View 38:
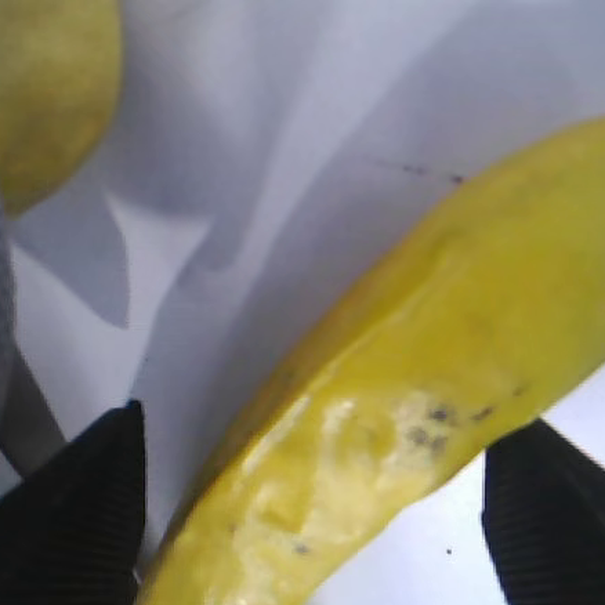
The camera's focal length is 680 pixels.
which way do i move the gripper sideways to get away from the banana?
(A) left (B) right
A
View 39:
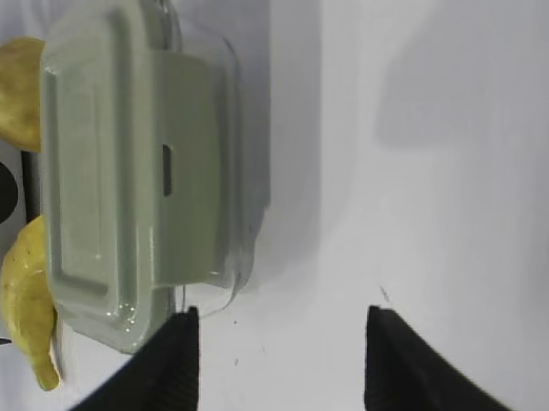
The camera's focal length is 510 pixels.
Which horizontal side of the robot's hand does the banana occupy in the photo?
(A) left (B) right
A
